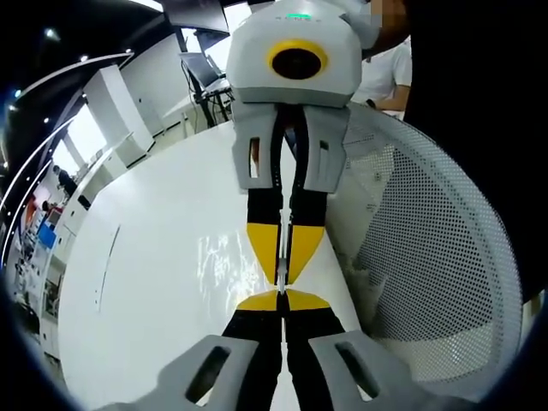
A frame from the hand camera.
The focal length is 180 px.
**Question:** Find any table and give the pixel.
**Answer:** (153, 282)

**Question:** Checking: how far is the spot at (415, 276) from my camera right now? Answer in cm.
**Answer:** 14.8 cm.

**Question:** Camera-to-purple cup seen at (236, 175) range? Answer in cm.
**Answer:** Purple cup not found.

